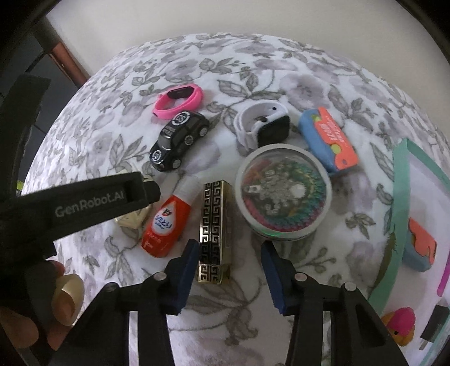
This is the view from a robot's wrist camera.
Prompt: A box must be placed so both the red bottle at (166, 222) and the white watch are to its left in the image. Which one should it sit just beside, the red bottle at (166, 222) or the white watch?
Response: The white watch.

Prompt: To tow the blue-orange case at (329, 144) toward the nearer side edge of the picture, do you pull it right?
Response: Yes.

Prompt: In a pixel editor, which arrow, right or left, would you hold to drag a marker placed on the red bottle at (166, 222) over to the white watch?
Response: Right.

